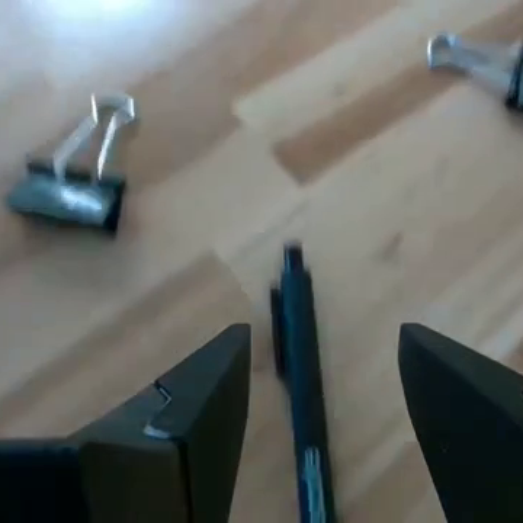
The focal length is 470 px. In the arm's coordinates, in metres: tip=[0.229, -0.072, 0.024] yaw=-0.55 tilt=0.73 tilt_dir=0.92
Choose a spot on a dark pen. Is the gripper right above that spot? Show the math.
Dark pen: pixel (295, 369)
Where the gripper would land: (310, 377)
Error right in the picture ≈ -0.005 m
Error up in the picture ≈ 0.003 m
Picture right, in the arm's axes = (cos(yaw), sin(yaw)) = (cos(-0.55), sin(-0.55)) = (0.853, -0.523)
Picture up, in the arm's axes = (-sin(yaw), cos(yaw)) = (0.523, 0.853)
Move = error right × picture right + error up × picture up = -0.005 × (0.853, -0.523) + 0.003 × (0.523, 0.853) = (-0.003, 0.005) m
Goal = tip + move = (0.229, -0.072) + (-0.003, 0.005) = (0.226, -0.067) m
Length of the move = √((-0.003)² + 0.005²) = 0.006 m
Lined up (within 0.02 m)? 0.006 < 0.02, so yes
